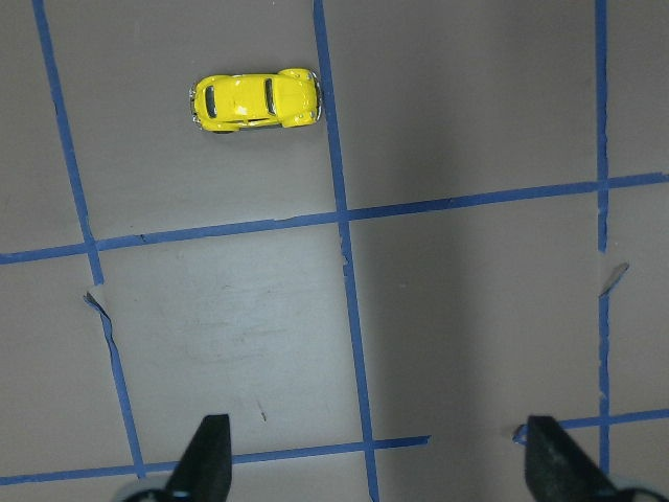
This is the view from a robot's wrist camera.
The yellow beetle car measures 4.3 cm across.
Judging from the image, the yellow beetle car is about 11.1 cm long.
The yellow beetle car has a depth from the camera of 40.8 cm.
